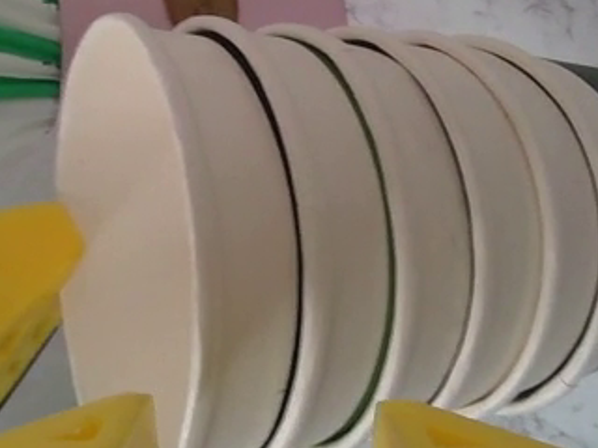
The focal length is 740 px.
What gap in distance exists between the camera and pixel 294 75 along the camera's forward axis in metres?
0.117

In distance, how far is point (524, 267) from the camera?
5.17 inches

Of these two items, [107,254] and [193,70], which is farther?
[107,254]

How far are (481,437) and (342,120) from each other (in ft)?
0.176

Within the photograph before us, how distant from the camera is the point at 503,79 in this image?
14.1 centimetres

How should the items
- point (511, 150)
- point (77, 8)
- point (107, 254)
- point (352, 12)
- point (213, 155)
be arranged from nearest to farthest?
point (213, 155), point (511, 150), point (107, 254), point (77, 8), point (352, 12)

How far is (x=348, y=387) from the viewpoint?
119 mm

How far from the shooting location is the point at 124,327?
156mm

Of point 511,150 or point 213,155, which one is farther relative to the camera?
point 511,150

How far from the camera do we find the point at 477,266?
0.411 feet

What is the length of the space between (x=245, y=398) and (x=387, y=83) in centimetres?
5.7

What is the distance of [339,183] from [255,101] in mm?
18

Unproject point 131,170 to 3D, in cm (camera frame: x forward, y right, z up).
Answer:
(15.2, -3.5, 1.1)

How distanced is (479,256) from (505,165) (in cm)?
1.8

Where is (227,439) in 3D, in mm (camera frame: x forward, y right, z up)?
(115, -11, -32)

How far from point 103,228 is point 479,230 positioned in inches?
3.30

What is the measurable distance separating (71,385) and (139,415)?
0.572 metres

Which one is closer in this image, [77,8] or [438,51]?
[438,51]

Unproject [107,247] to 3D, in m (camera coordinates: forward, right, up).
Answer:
(0.163, -0.043, -0.005)

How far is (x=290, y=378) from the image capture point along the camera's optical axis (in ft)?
0.380

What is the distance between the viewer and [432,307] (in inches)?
4.77

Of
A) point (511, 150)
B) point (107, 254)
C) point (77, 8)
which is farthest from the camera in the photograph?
point (77, 8)

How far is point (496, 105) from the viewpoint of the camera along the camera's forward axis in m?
0.137
